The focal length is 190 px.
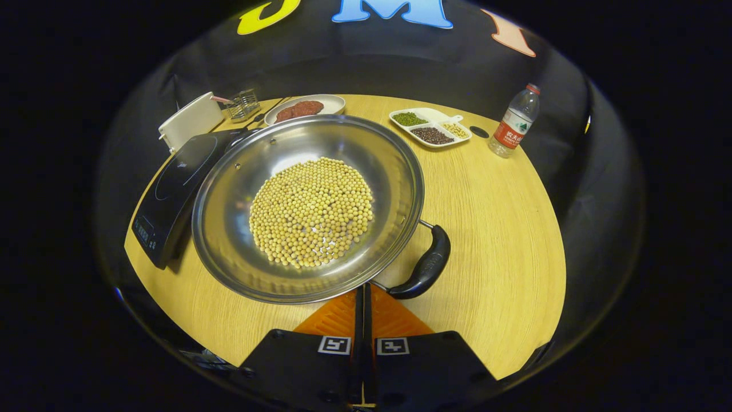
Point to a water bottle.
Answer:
[514, 123]

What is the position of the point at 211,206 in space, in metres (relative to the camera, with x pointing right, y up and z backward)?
(-0.192, 0.006, -0.168)

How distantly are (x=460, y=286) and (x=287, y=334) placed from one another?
0.180 metres

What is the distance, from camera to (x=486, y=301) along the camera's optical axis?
0.507 feet

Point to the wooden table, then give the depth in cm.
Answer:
(492, 229), 21.1 cm

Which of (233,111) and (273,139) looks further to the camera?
(233,111)

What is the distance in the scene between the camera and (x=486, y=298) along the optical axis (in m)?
0.156

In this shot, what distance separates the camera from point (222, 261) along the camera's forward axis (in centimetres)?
13.5

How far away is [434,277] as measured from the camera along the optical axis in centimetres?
13.4

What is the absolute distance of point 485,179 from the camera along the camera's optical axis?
10.54 inches

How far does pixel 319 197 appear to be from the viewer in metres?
0.216

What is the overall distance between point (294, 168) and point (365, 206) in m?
0.124

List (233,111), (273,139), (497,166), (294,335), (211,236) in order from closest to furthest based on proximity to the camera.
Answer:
(294,335) → (211,236) → (273,139) → (497,166) → (233,111)

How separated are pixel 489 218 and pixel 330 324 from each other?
247mm

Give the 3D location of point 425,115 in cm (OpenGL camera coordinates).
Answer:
(13.6, 25.1, -36.4)

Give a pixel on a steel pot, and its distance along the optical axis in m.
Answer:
(229, 189), 0.193 m

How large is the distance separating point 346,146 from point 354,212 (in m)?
0.107

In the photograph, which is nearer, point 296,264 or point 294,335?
point 294,335

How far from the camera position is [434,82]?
15.93 inches

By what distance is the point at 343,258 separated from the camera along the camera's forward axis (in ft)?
0.580

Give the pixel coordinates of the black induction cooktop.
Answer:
(177, 182)
